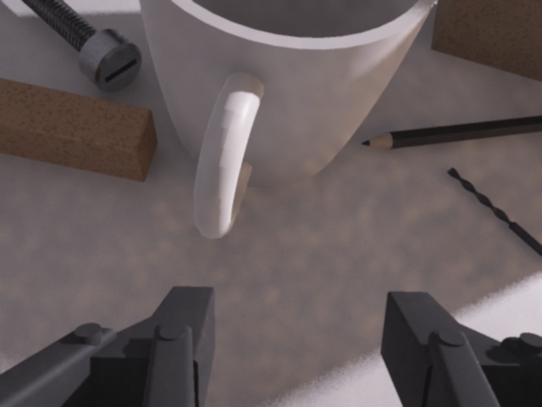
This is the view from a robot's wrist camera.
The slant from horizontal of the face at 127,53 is 90°.
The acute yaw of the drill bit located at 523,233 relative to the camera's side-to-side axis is 47°.
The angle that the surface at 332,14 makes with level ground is 85°.
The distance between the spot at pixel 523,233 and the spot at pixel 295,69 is 0.126 m.
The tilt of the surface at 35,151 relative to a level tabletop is 90°.
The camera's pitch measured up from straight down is 26°.
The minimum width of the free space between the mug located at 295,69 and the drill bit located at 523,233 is 0.045 m.
